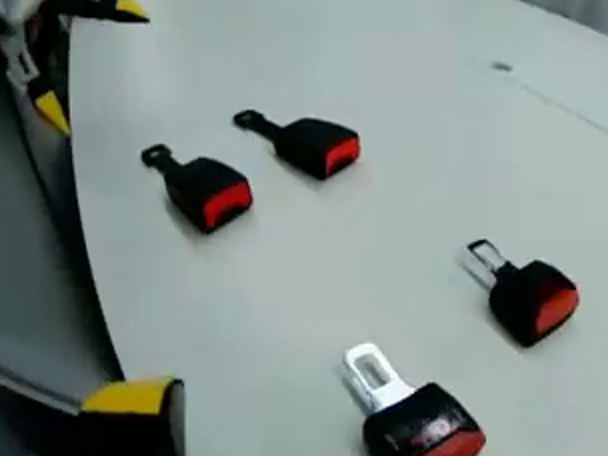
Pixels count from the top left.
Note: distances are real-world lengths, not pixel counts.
[INFO] the point at (297, 267) to the point at (275, 103) straight line: 261 millimetres
[INFO] distance from camera to the point at (329, 245): 320 millimetres
[INFO] the point at (297, 267) depth (from camera): 306 millimetres
[INFO] the point at (275, 103) depth: 495 millimetres
